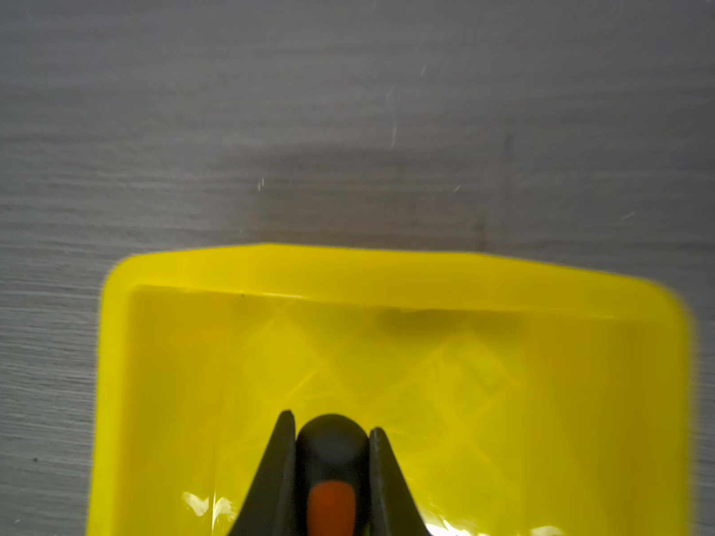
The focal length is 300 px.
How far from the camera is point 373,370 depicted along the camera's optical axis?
0.502 ft

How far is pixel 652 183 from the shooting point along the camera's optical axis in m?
0.149

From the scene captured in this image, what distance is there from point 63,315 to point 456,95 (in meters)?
0.250

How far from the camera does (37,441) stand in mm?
168

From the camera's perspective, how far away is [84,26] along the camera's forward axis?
182mm

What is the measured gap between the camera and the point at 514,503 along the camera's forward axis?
0.480 feet

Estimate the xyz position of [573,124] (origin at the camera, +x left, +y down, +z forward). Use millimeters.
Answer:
(-108, -67, 154)

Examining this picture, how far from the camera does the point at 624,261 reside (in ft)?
0.486

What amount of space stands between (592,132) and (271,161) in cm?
16.6

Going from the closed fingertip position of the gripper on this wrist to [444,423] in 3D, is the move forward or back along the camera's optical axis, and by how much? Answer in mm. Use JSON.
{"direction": "forward", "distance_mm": 55}

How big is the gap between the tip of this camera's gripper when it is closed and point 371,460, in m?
0.026

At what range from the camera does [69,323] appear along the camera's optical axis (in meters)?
0.171

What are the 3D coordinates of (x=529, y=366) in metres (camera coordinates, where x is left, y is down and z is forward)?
(-0.083, 0.045, 0.147)

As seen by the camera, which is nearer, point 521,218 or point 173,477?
point 173,477

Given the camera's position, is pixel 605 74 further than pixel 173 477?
Yes

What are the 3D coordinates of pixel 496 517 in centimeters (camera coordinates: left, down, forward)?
(-6.7, 11.2, 14.7)

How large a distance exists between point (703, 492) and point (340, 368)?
172 millimetres

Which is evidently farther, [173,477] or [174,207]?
[174,207]

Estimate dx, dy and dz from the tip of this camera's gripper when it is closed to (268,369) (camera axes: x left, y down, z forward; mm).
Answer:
(43, -1, 61)

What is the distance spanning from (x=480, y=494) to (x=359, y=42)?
0.227 m

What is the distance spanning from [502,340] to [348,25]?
17.7 cm

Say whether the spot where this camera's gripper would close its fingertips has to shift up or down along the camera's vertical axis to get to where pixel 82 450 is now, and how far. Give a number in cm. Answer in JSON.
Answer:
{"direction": "down", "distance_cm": 4.6}

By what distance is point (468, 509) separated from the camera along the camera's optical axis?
0.148m

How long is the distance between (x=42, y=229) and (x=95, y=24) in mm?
123

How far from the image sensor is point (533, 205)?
6.02 inches
